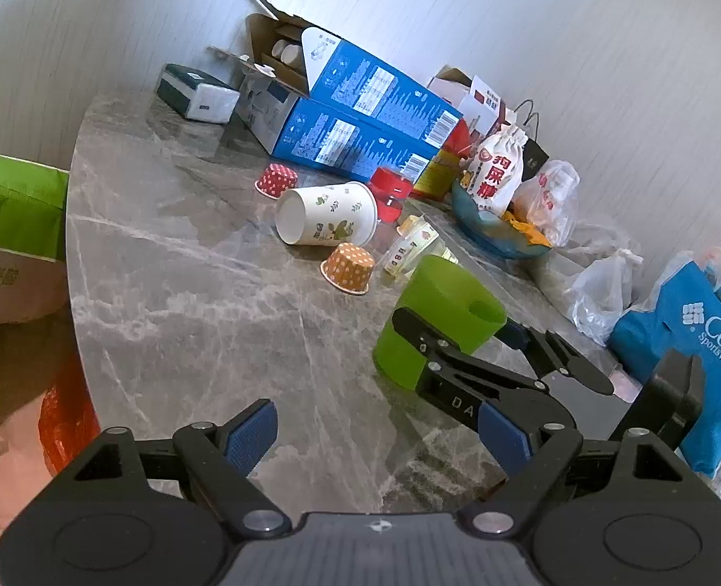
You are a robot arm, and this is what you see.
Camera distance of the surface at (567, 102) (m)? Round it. The surface at (567, 102) sits about 0.97 m away.
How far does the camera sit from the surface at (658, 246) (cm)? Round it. It's about 81 cm away.
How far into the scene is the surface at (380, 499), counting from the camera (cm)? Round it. The surface at (380, 499) sits about 19 cm away.
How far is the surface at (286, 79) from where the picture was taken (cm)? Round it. 52 cm.
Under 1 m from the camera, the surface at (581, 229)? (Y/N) Y.
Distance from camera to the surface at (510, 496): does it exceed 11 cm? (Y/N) N.
